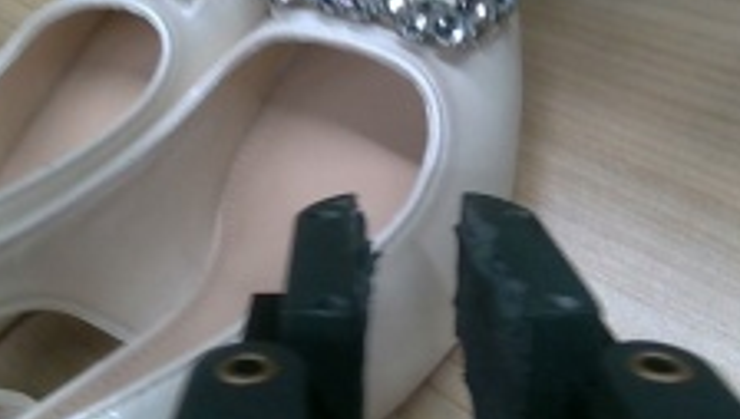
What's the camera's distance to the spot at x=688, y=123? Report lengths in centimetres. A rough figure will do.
around 16 cm
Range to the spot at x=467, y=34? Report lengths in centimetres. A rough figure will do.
around 15 cm
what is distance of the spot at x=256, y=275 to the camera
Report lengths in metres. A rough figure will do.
around 0.18 m
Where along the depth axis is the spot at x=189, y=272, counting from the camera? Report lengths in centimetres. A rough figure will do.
around 19 cm
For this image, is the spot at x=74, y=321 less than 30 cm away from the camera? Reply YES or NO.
YES
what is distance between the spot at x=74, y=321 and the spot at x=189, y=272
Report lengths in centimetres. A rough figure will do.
around 4 cm
